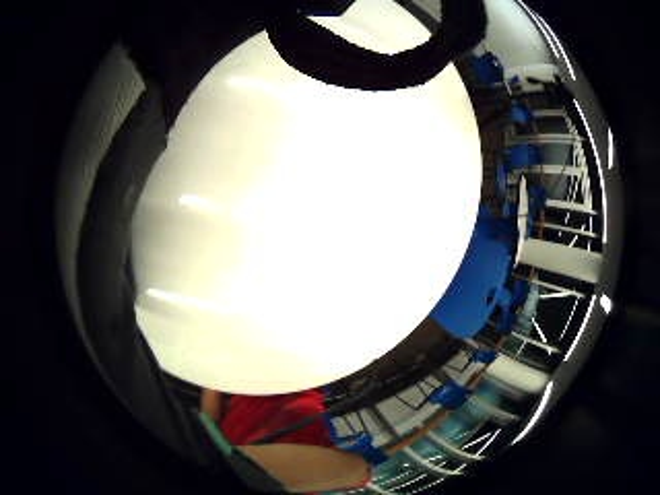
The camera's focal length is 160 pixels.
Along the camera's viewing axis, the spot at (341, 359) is 224 millimetres out.
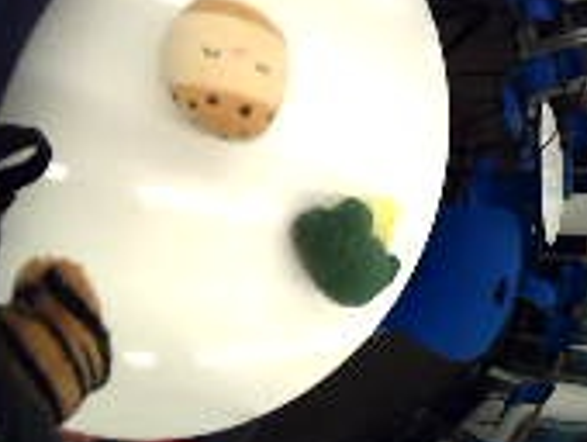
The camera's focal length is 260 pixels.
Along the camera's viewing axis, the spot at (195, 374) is 269 millimetres out.
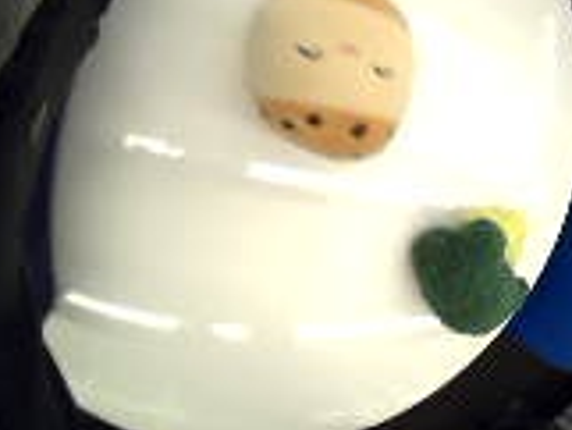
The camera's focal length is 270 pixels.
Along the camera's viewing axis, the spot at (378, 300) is 261 millimetres out.
